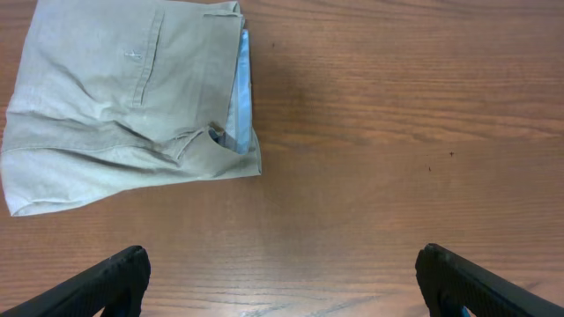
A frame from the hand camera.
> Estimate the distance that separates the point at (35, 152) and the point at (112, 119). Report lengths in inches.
About 3.3 inches
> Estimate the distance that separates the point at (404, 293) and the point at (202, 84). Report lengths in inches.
About 13.6 inches
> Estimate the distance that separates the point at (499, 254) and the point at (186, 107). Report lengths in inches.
About 16.5 inches
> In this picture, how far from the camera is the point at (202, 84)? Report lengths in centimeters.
About 35.1 centimeters
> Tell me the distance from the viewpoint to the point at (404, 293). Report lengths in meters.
About 0.329 meters
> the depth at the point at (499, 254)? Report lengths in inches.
About 13.5 inches
